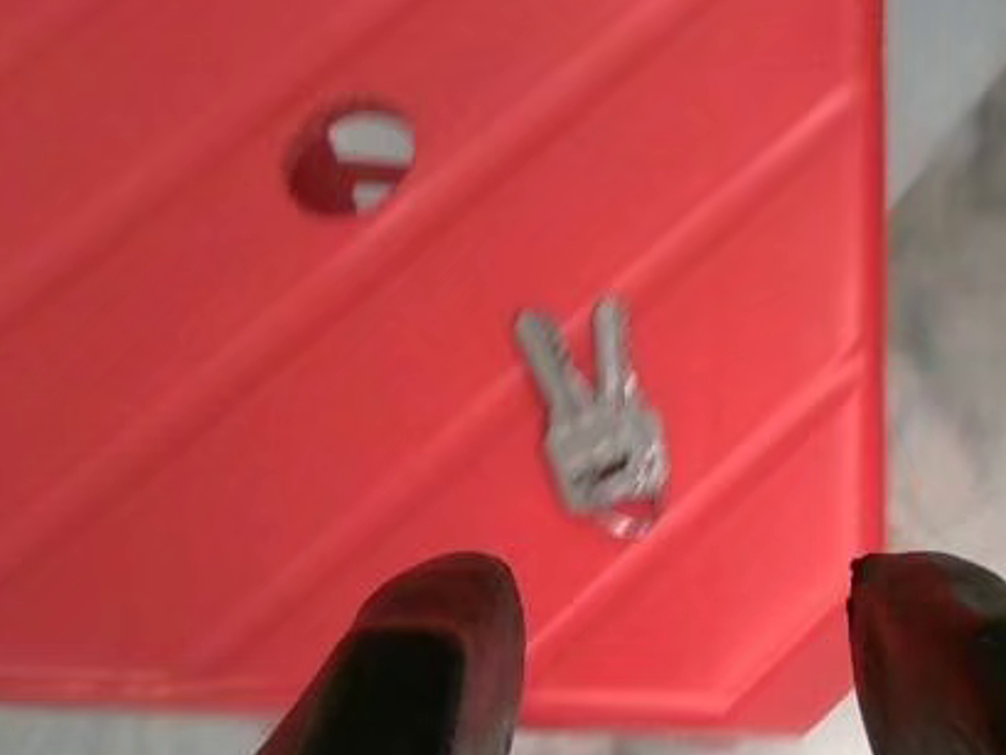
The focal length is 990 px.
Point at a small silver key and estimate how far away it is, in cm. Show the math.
Location: (606, 443)
Opposite edges: (546, 431), (646, 405)
Size in pixels = √((646 − 546)² + (431 − 405)²) = 103 px
Physical size ≈ 2.4 cm
Depth = focal length × physical size / size in pixels = 990 × 2.4 / 103 = 23.1 cm
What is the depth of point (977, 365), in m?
0.687
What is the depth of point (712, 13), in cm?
24.2
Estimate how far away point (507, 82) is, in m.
0.238
